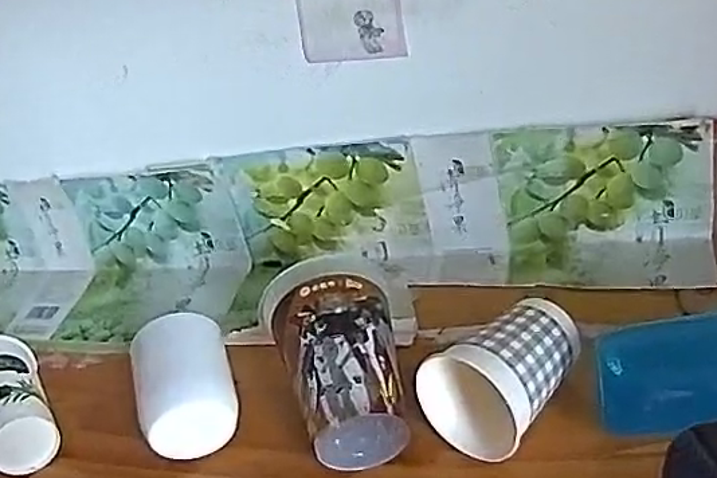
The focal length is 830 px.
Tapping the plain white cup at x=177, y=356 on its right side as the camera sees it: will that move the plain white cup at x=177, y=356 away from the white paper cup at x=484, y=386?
yes

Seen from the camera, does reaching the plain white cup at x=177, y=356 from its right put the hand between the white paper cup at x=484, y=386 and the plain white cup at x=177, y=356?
yes

